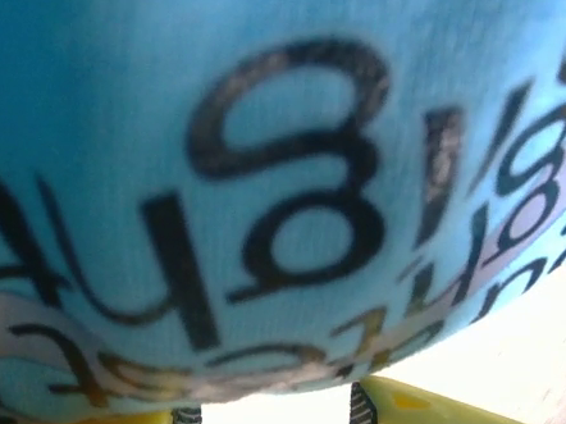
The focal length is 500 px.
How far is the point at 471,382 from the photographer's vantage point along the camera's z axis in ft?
0.60

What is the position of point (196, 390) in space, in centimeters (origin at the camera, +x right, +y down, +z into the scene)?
(-1.1, 2.2, 6.0)

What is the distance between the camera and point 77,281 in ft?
0.15

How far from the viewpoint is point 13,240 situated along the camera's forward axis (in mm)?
42

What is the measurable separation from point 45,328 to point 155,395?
1.7cm

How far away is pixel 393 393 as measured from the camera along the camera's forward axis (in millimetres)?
80

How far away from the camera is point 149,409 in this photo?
0.06 m

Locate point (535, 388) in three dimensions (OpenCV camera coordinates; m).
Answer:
(0.118, 0.082, 0.234)

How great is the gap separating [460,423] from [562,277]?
0.437ft

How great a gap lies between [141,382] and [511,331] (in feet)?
0.52

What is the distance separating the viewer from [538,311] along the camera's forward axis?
0.18 m

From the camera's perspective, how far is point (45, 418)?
0.06 m

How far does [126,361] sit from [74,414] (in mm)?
17

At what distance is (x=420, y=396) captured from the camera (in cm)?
8.0

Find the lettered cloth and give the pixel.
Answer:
[264,142]
